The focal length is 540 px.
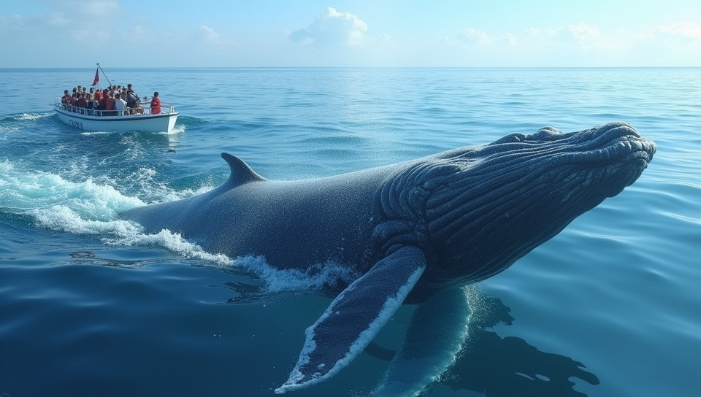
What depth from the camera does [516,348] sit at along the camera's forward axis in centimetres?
725

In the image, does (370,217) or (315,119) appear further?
(315,119)

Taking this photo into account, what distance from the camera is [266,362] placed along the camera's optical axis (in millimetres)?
6730

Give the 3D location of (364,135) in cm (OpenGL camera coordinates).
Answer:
(74, 330, -2847)

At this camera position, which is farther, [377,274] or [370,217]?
[370,217]

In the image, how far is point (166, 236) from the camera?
11695 mm

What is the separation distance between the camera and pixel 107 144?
29.5 meters

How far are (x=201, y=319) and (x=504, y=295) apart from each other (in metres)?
4.90

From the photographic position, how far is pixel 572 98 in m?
46.5

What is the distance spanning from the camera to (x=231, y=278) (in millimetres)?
9461

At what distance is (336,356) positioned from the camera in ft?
17.3

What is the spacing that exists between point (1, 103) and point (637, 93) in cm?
6011

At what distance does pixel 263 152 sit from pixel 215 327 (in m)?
18.2

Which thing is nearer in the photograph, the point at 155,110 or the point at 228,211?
the point at 228,211

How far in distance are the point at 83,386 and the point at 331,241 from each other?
149 inches

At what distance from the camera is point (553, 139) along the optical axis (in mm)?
7098

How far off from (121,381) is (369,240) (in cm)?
363

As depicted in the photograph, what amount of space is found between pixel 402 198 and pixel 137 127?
30208 mm

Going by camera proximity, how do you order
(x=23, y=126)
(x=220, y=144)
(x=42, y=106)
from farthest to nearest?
(x=42, y=106)
(x=23, y=126)
(x=220, y=144)

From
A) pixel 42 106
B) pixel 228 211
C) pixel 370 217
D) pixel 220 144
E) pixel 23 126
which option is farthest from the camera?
pixel 42 106

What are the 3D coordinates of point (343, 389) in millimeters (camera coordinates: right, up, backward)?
(-78, -2160, -6160)

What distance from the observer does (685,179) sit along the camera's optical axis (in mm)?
16828

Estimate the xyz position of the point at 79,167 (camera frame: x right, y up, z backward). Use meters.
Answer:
(-11.12, 1.28, -22.38)
